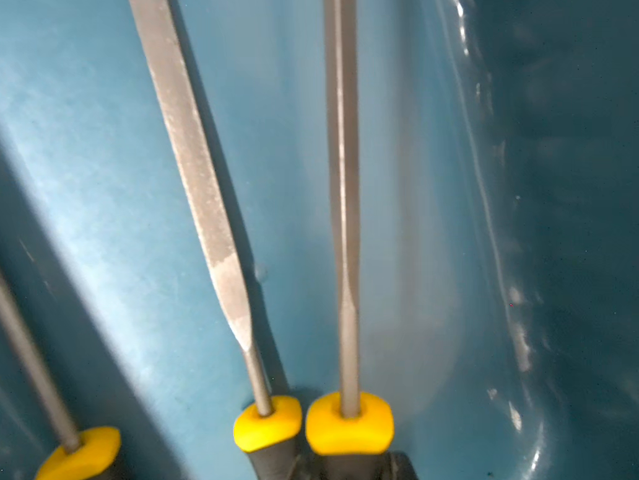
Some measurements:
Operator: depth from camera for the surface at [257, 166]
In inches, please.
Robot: 3.9 inches.
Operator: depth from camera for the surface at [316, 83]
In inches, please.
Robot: 3.7 inches.
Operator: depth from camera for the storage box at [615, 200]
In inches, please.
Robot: 3.1 inches.
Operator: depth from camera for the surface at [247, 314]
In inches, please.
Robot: 4.1 inches.
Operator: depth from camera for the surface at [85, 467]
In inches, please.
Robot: 3.9 inches.
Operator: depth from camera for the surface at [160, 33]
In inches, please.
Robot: 3.5 inches.
